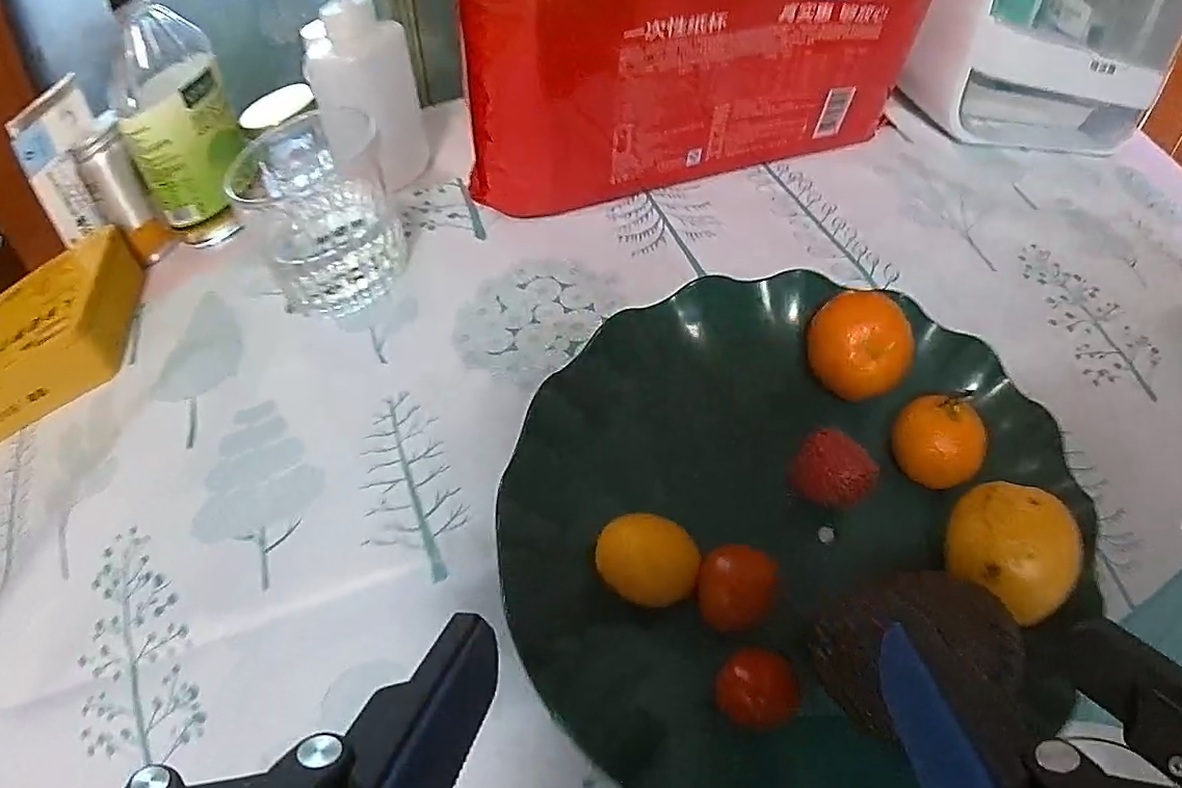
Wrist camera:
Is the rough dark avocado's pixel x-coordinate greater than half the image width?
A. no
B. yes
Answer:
B
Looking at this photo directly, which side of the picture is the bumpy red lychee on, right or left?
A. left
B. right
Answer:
B
